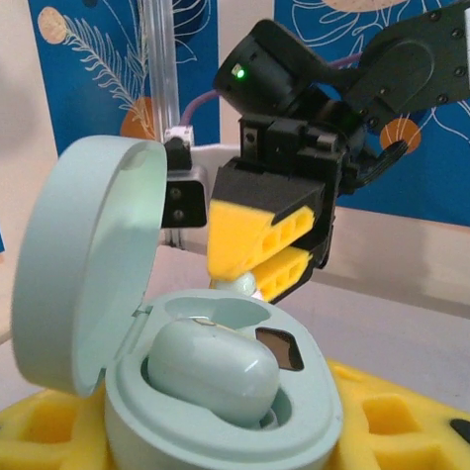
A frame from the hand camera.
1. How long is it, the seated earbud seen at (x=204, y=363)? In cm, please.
That's around 2 cm.
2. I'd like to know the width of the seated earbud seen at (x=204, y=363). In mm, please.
Around 13 mm, I'd say.
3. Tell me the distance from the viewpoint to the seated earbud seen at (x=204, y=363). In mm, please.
Its depth is about 61 mm.
